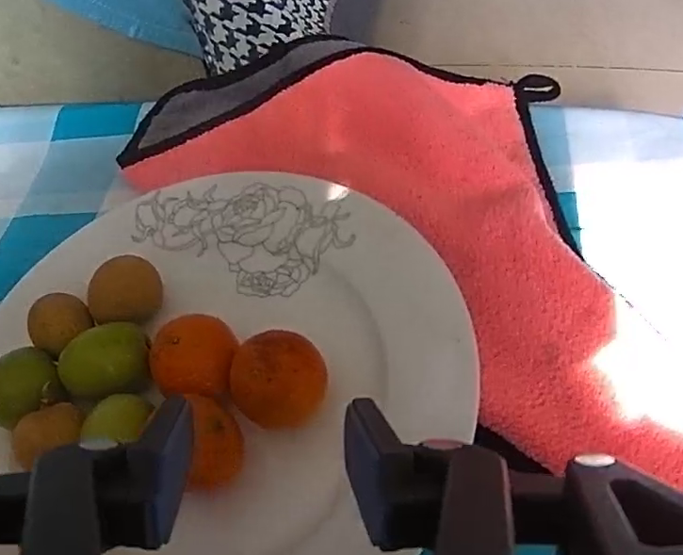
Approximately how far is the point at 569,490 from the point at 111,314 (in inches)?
8.13

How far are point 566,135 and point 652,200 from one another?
0.052 m

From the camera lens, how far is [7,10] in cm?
34.7

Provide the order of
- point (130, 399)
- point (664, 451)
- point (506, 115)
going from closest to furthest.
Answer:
point (664, 451) → point (130, 399) → point (506, 115)

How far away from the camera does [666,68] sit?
0.797 meters

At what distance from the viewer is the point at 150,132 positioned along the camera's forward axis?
0.357 meters

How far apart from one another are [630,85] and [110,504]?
0.842m

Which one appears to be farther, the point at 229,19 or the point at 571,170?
the point at 229,19

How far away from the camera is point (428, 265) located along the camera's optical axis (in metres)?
0.246

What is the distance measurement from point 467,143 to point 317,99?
0.073 m

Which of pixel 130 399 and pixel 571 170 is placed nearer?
pixel 130 399

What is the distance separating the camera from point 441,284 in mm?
239

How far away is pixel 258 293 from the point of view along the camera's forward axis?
268 millimetres

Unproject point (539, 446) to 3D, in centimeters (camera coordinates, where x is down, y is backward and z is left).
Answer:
(5.0, -20.1, -6.0)

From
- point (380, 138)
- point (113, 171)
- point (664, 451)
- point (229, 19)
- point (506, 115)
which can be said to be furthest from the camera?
point (229, 19)

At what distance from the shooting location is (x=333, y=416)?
0.749ft

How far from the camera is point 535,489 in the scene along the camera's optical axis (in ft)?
0.304

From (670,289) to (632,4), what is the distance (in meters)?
0.805

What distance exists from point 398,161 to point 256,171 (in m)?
0.068

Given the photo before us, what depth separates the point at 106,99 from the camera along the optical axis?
39.2cm

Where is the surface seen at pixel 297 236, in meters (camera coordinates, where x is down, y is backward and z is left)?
(-0.016, -0.274, 0.017)

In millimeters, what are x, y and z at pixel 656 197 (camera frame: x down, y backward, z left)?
(-32, -273, -133)

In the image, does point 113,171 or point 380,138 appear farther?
point 113,171
